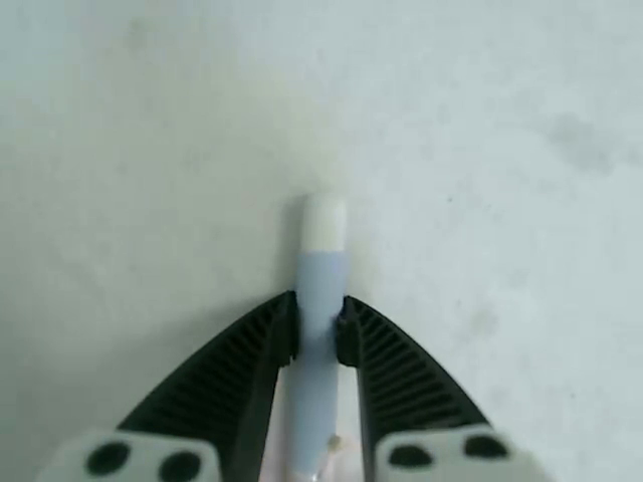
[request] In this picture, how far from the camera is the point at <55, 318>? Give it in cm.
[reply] 13.3
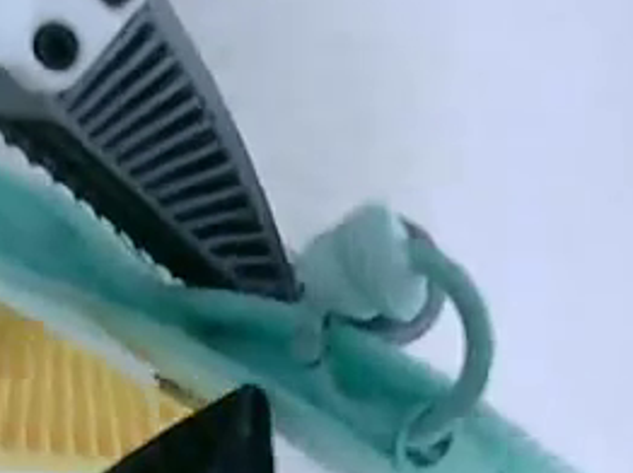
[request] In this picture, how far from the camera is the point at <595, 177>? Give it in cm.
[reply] 43.7
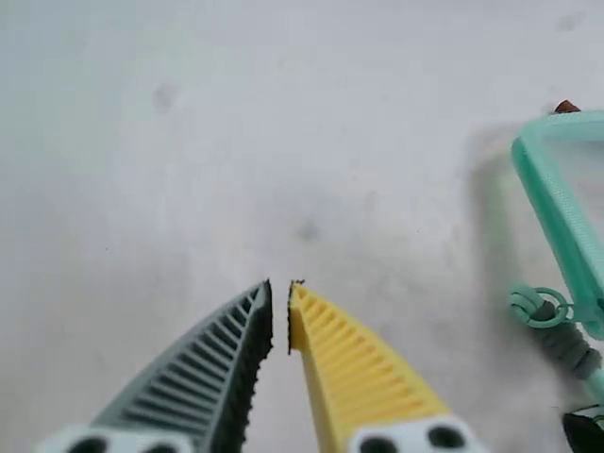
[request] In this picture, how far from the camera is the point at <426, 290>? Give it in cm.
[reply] 22.2
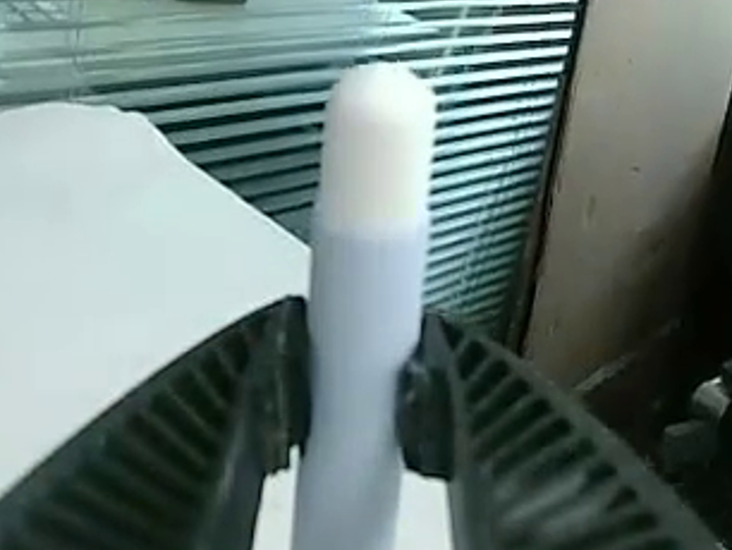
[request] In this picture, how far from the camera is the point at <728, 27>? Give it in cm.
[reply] 133.3
